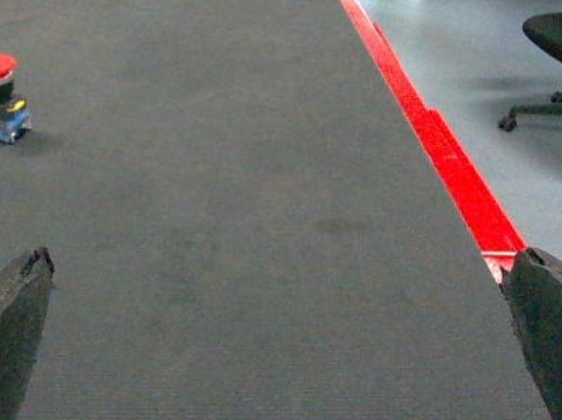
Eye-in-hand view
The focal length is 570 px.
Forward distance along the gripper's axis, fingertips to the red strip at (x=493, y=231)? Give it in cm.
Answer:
27.6 cm
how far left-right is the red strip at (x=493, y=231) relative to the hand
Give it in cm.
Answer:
Right by 20.1 cm
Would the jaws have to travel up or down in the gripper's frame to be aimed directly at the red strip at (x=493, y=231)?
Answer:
Down
